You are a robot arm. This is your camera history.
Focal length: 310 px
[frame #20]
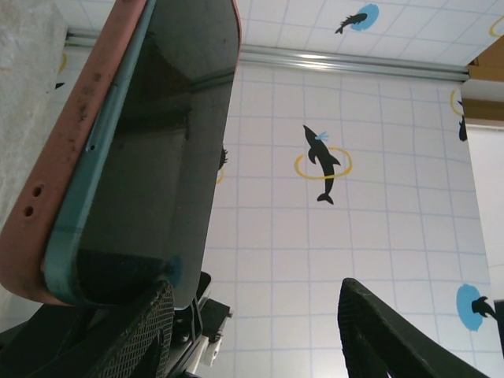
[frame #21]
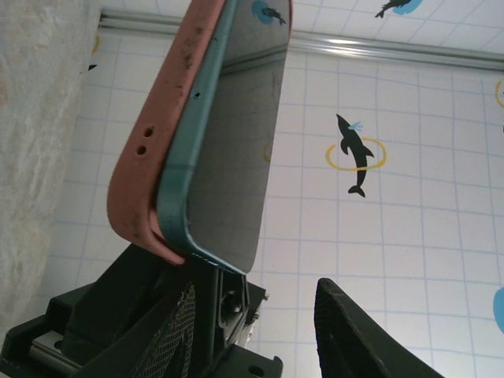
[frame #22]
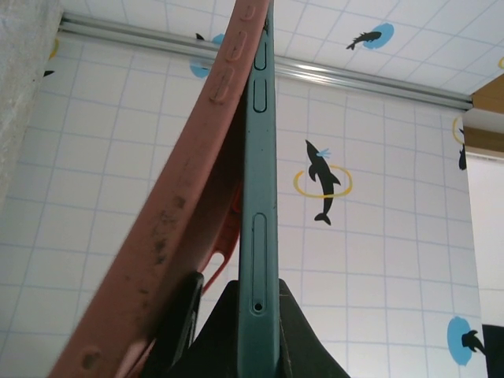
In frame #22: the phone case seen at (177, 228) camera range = 6.3 cm
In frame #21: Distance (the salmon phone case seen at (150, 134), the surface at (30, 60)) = 47.3 cm
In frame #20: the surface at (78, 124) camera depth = 7.5 cm
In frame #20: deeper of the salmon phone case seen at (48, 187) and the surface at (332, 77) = the surface at (332, 77)
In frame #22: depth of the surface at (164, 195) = 6.4 cm
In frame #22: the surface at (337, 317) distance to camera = 60.8 cm
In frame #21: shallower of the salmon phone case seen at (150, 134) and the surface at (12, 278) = the salmon phone case seen at (150, 134)
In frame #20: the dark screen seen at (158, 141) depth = 9.9 cm
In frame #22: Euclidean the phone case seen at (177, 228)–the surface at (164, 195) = 0.8 cm
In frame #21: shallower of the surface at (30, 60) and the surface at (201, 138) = the surface at (201, 138)
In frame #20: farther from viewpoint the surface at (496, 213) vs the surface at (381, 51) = the surface at (496, 213)
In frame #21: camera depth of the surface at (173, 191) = 7.0 cm
